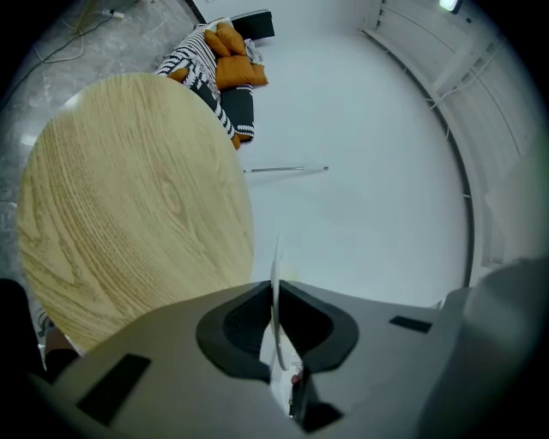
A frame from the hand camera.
### What's the distance to the bare white wall at pixel (359, 171) from the camera position?
74.5 cm

### Of the two, the surface at (388, 152) and the surface at (177, 250), which one is farther back?
The surface at (388, 152)

### Measure how much further back the surface at (328, 168) is relative to the surface at (177, 240).
61.7 cm

### What's nearer the camera in this picture, the surface at (315, 238) or the surface at (216, 236)?
The surface at (216, 236)

### At what distance from the camera does the surface at (384, 224) appear?
70.6 cm

